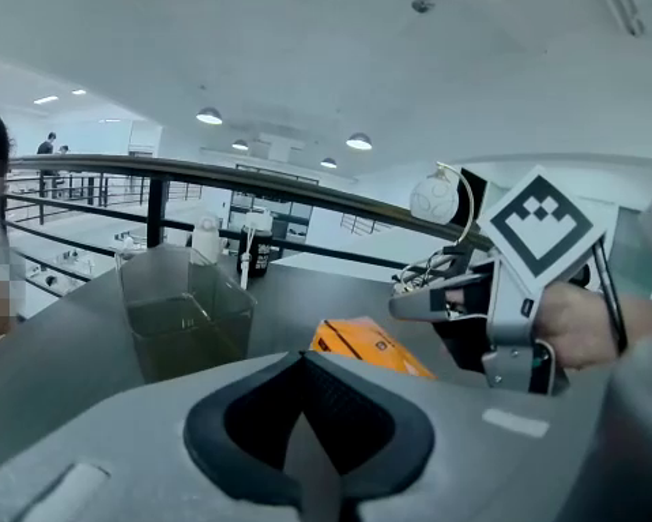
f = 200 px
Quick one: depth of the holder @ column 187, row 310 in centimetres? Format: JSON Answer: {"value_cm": 30.8}
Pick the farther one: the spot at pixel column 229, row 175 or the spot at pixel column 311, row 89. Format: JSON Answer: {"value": "spot at pixel column 311, row 89"}
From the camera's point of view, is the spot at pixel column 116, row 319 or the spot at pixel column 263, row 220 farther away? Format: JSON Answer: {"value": "spot at pixel column 263, row 220"}
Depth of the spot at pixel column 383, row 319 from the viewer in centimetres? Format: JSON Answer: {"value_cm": 46.6}
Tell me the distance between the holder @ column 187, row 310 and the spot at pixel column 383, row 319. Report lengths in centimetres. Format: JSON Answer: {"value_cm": 40.6}
